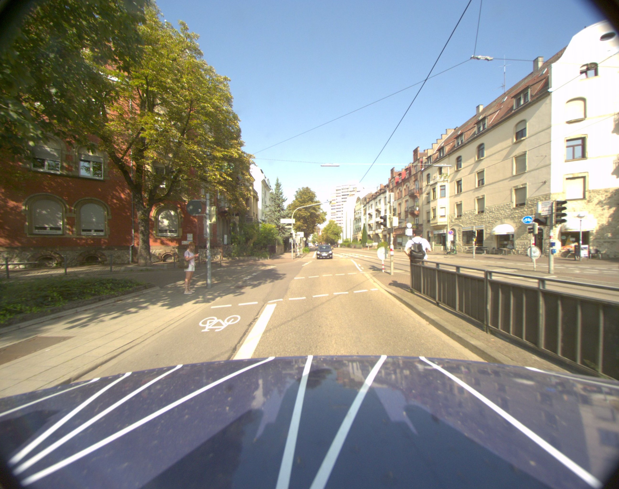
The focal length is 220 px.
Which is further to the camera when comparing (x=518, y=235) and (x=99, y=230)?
(x=518, y=235)

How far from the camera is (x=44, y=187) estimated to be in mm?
13856

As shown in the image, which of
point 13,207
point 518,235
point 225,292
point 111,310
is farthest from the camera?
point 518,235

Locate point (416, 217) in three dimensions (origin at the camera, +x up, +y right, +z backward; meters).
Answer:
(5.90, 21.37, -44.05)

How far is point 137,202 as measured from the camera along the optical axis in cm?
1391

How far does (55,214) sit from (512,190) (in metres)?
39.9

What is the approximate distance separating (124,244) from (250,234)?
40.0 ft

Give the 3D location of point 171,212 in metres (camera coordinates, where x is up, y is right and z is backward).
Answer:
(2.83, -11.54, -18.05)

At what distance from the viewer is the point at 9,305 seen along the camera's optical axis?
4296 millimetres

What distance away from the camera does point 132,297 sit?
6.76 meters

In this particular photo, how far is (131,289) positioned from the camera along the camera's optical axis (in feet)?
22.8

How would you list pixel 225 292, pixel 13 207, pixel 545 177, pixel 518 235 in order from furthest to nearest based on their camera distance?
pixel 518 235, pixel 545 177, pixel 13 207, pixel 225 292

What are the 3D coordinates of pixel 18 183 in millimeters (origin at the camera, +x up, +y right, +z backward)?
(3140, -14370, -10680)

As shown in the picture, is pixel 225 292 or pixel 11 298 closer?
pixel 11 298

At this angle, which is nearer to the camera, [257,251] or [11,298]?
[11,298]

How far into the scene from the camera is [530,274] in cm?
1053

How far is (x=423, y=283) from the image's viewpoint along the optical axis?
5262 mm

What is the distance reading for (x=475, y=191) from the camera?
28.6 meters

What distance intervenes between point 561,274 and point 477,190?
71.9 ft

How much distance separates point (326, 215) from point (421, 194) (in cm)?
3019

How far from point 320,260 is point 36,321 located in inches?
727

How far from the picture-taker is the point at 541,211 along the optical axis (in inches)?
397

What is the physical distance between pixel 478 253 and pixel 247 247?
28.4m
